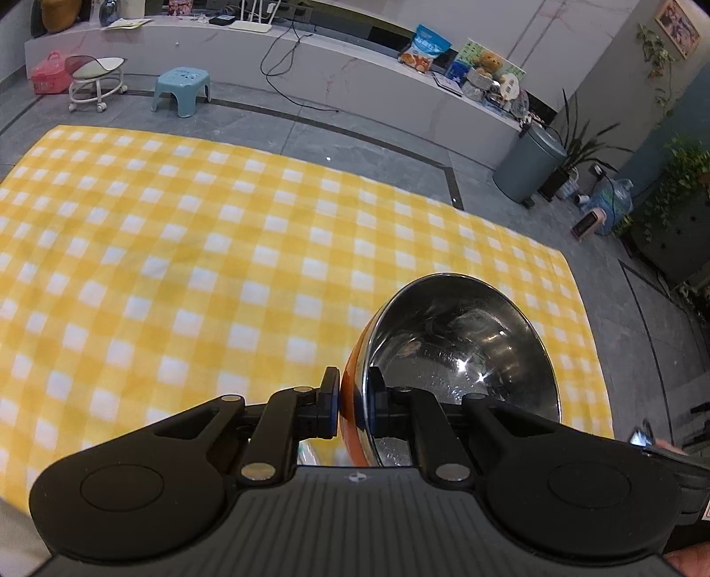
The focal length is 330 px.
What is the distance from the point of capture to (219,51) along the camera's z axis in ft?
3.810

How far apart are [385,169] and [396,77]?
1.650ft

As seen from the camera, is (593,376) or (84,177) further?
(593,376)

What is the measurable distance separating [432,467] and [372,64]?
162.0 cm

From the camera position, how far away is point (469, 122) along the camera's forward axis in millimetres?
1447

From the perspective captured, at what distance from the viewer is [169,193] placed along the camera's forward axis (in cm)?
39.1

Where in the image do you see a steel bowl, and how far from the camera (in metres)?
(462, 351), 0.181 metres

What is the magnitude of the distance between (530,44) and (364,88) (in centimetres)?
96.8

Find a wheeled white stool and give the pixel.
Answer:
(96,78)

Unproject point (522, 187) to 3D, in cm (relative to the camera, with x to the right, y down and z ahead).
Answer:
(88.2, -56.4, 149.6)

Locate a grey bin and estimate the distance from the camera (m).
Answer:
(528, 167), 1.403 m

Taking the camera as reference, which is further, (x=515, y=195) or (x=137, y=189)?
(x=515, y=195)

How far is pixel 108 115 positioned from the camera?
97.7 cm

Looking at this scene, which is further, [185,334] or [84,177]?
[84,177]

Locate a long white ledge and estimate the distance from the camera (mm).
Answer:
[355,84], 1348 mm

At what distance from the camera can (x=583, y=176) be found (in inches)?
71.45

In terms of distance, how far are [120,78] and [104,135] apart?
116.3cm

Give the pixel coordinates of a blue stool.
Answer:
(180,89)

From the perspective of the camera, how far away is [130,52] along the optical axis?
105.8cm

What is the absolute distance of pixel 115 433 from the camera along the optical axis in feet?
0.756

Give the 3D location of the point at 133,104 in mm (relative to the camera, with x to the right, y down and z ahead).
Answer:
(-990, -862, 1058)

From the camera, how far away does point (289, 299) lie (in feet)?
1.221

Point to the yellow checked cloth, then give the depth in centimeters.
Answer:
[200,249], 36.5 centimeters
